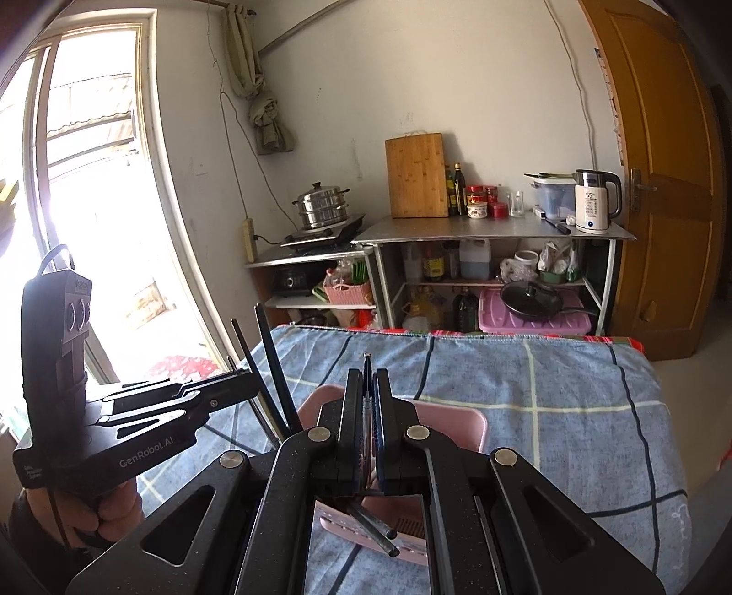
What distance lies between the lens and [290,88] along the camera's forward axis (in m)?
1.28

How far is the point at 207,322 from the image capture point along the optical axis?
130.0cm

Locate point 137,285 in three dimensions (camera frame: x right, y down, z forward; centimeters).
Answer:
(-303.1, -29.1, 287.0)

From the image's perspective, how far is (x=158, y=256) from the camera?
2676 mm

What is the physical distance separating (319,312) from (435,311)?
2.171 ft

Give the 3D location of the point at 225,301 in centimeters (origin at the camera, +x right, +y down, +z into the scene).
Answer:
(-70.8, -2.9, 132.1)

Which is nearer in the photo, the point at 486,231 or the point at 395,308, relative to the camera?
the point at 486,231

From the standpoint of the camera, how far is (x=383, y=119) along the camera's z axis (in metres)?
1.25

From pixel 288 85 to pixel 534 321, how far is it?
1.84 meters

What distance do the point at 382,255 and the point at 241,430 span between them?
95.7 centimetres

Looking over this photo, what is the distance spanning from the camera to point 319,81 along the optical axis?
48.15 inches

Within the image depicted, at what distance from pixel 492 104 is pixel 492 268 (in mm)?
856

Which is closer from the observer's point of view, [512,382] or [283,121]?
[512,382]

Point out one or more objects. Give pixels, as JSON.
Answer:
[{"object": "slim metal utensil", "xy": [366, 380]}]

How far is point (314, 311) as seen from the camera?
1.63 m

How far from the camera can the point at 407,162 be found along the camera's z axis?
4.223 ft

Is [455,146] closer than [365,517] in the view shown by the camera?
No

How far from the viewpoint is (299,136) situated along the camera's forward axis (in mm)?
1434
